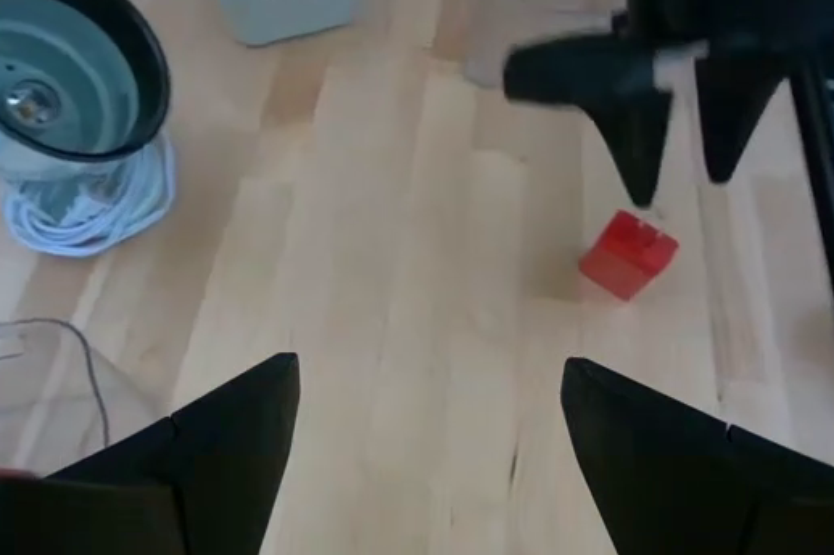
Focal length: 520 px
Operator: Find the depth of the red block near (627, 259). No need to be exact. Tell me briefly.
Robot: It's about 351 mm away.
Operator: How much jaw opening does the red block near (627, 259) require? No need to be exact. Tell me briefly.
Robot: Somewhere near 43 mm.
